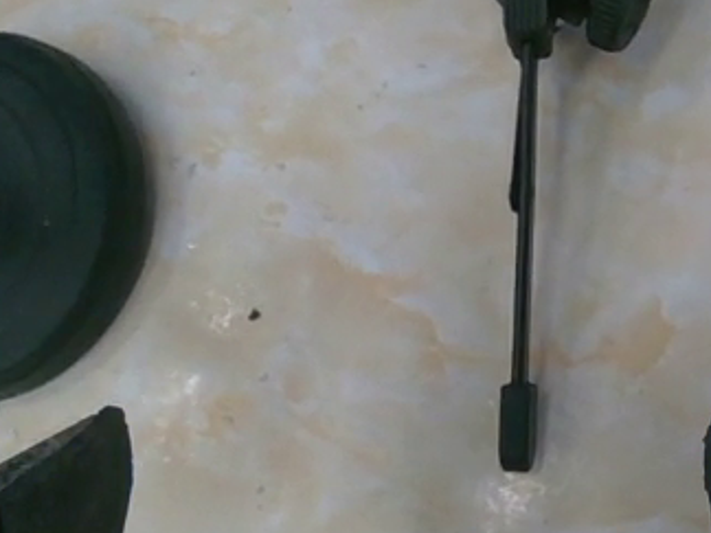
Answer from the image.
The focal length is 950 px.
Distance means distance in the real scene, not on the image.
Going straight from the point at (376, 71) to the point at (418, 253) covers 5.7 cm.
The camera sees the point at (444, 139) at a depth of 26.5 cm.
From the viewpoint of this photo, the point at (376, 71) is 27.7 cm away.
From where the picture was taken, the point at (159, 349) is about 27.5 cm away.
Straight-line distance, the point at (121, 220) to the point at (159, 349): 3.8 cm.
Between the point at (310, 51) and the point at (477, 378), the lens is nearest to the point at (477, 378).
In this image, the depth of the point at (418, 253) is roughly 25.9 cm.
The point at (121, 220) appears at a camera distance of 27.4 cm.
